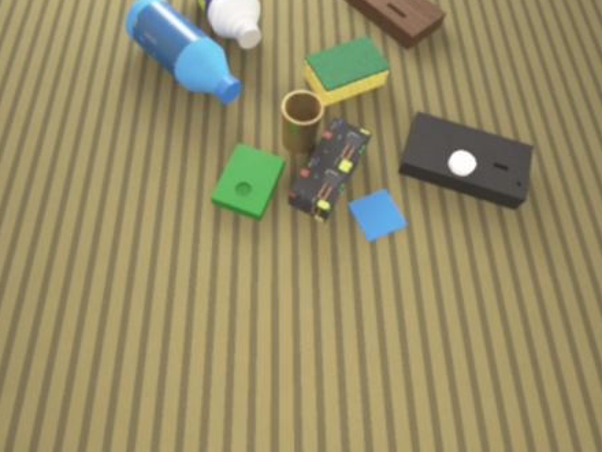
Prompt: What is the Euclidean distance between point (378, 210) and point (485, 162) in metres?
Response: 0.133

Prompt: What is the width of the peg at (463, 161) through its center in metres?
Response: 0.026

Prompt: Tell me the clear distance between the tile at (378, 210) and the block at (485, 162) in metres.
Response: 0.028

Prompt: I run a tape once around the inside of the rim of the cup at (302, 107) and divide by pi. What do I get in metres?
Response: 0.040

